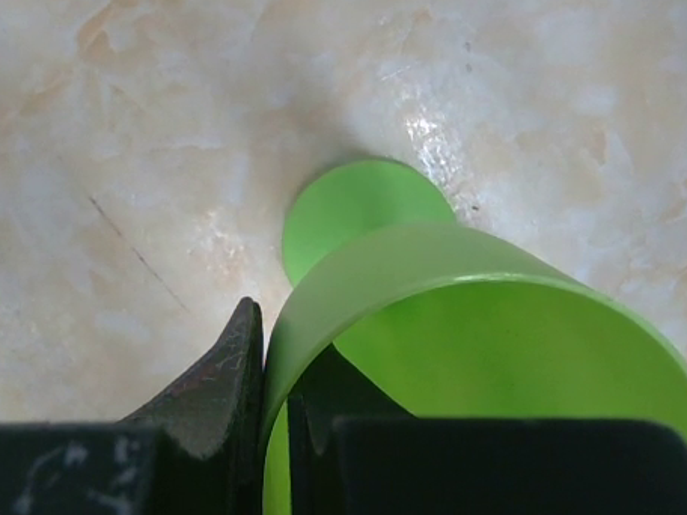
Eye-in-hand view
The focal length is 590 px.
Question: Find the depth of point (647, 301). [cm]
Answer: Approx. 28.3 cm.

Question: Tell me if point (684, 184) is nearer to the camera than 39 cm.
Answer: Yes.

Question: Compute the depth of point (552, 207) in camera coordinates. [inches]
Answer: Approx. 10.4 in.

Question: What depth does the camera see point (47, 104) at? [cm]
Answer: Approx. 23.3 cm.

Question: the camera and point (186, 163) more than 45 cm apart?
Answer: No.

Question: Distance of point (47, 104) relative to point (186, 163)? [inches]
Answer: Approx. 2.4 in.

